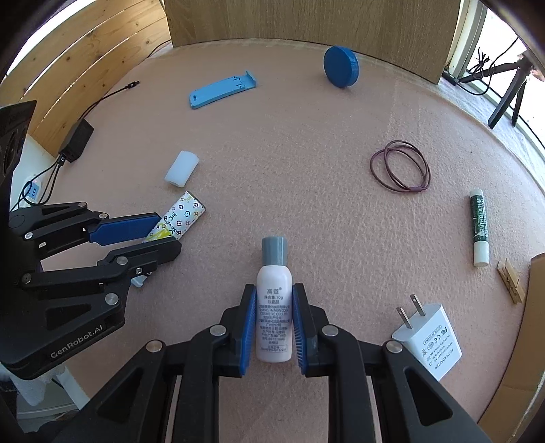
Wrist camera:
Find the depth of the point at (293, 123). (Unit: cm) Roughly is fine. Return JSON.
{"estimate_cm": 17}
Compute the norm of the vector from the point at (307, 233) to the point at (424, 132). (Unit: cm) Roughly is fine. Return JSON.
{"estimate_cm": 17}
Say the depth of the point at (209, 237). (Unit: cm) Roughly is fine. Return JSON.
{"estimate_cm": 14}
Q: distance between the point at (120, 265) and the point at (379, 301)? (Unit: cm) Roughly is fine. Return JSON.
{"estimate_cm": 16}
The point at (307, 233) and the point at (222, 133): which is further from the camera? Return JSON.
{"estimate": "point at (222, 133)"}
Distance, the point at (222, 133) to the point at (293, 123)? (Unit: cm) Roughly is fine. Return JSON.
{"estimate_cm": 7}
